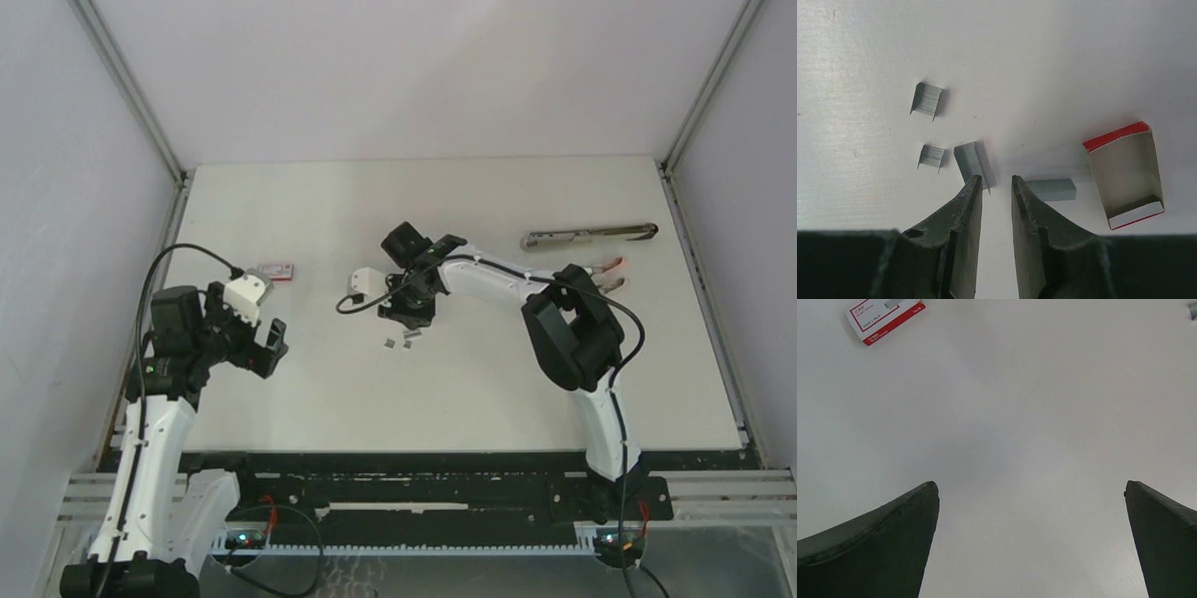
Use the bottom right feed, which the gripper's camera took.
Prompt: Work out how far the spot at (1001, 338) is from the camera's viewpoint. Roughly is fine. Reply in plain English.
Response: About 12 inches from the camera.

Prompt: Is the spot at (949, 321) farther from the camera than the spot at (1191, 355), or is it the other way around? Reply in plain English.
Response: Probably the spot at (949, 321).

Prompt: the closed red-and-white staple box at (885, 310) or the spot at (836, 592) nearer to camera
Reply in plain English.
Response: Closer: the spot at (836, 592)

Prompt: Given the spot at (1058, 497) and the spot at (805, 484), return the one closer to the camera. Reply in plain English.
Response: The spot at (1058, 497) is closest.

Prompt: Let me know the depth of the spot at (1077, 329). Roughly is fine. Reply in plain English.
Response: 11 inches, roughly.

